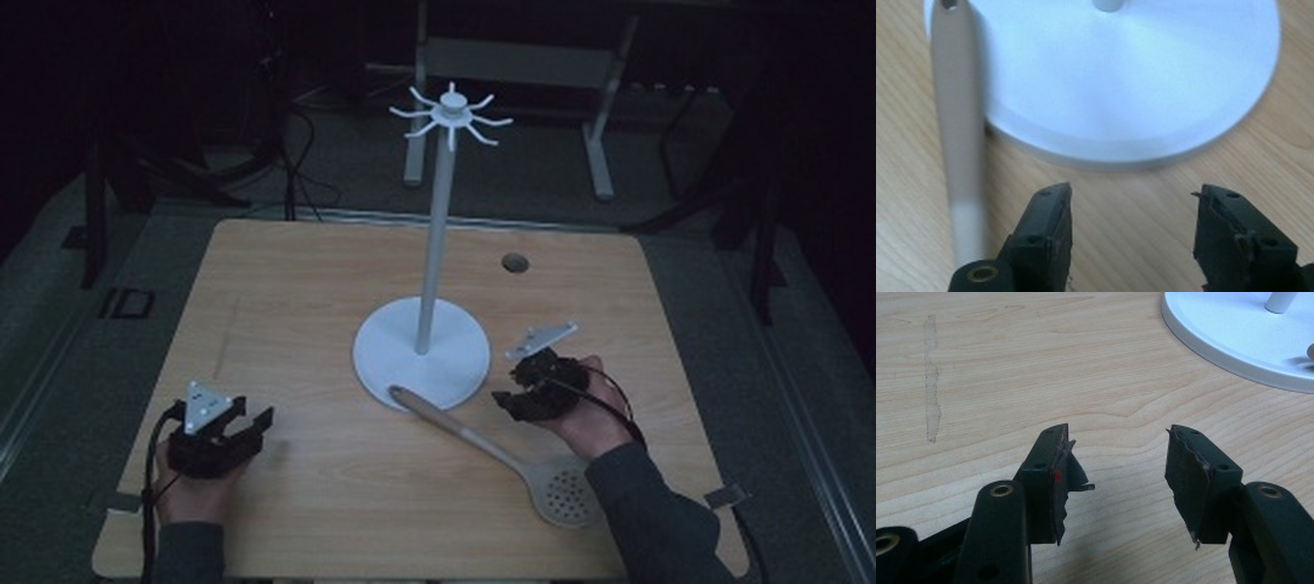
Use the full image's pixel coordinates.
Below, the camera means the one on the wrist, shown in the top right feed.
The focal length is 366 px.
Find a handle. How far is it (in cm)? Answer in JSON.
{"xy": [957, 123], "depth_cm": 17.0}
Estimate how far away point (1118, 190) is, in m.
0.192
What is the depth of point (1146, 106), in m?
0.199
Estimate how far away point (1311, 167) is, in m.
0.206
